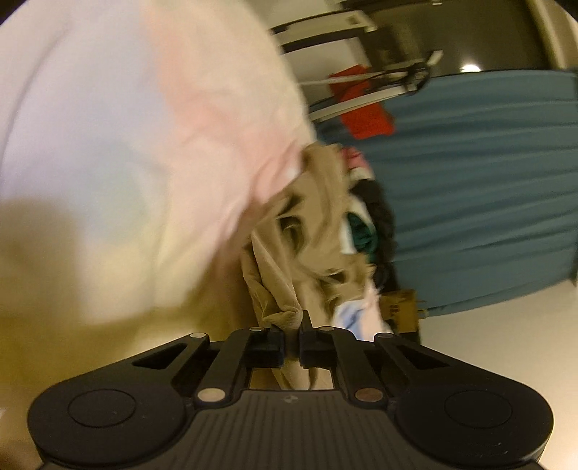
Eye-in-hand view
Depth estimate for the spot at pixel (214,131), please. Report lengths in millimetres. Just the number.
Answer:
242
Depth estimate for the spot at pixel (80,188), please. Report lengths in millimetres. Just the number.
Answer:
115
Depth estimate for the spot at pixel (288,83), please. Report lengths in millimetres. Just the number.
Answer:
449
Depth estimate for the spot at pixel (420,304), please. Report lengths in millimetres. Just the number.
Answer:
1719
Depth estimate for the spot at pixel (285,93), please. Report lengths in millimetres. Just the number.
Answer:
428
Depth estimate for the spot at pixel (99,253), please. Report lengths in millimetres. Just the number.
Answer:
124
